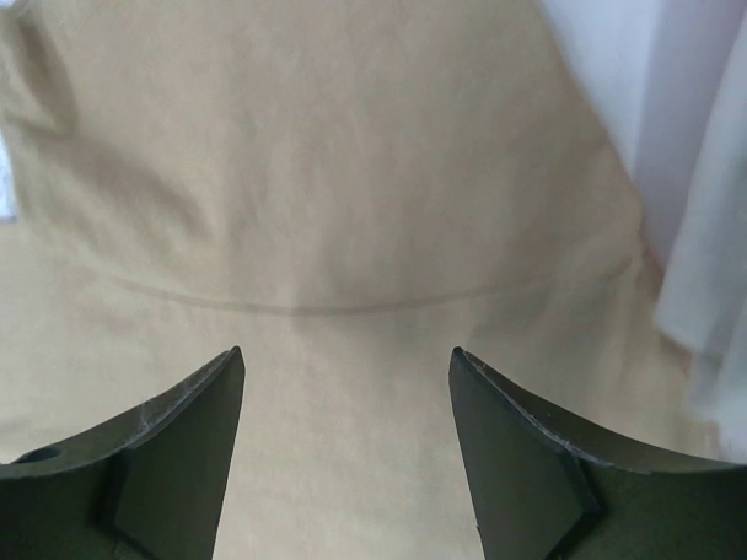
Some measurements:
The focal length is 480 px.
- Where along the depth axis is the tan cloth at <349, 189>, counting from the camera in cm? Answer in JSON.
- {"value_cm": 16.0}
